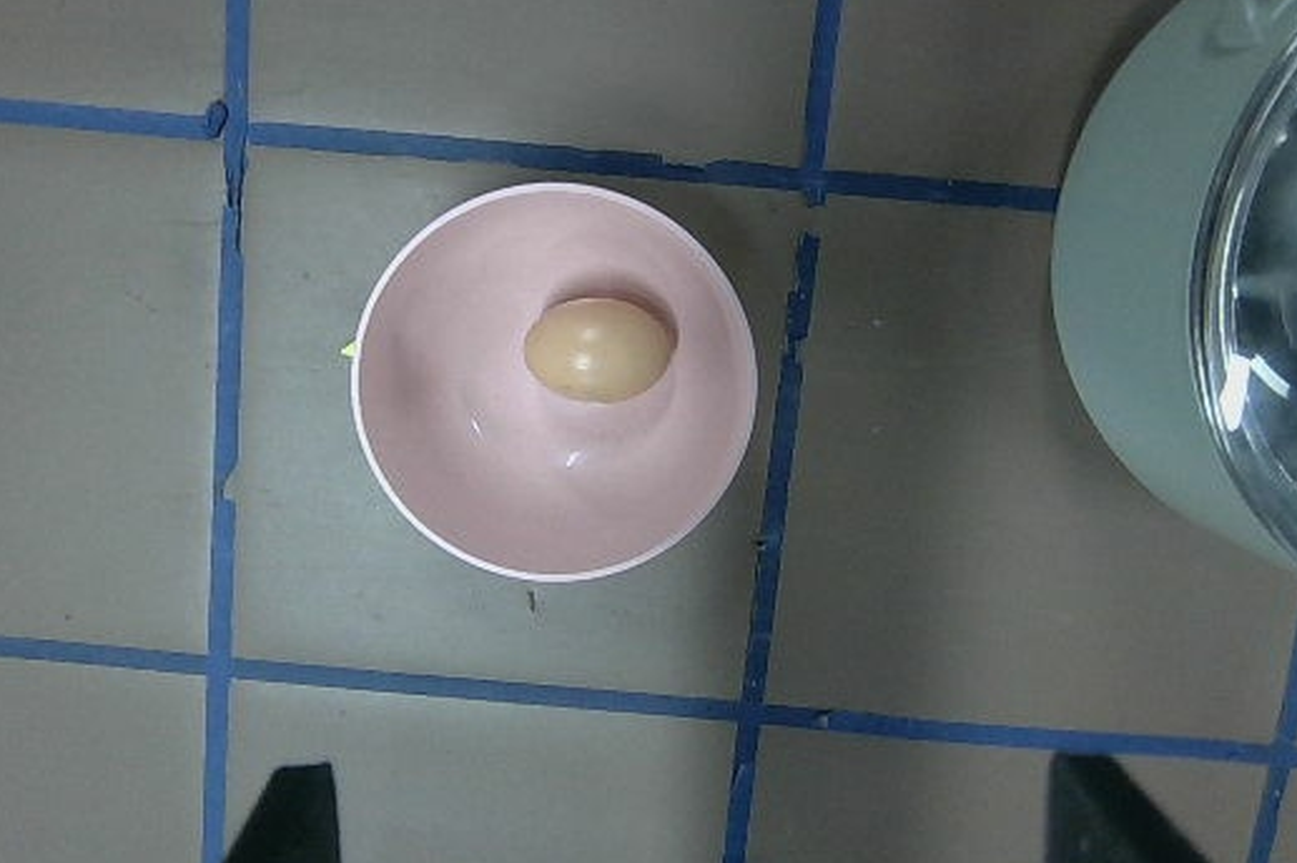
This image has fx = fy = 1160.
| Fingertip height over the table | 13.2 in |
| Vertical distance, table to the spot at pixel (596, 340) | 1.5 in |
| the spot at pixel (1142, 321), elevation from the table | 3.7 in |
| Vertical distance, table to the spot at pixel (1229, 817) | 0.0 in |
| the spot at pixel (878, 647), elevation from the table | 0.0 in |
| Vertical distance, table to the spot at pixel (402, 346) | 1.6 in |
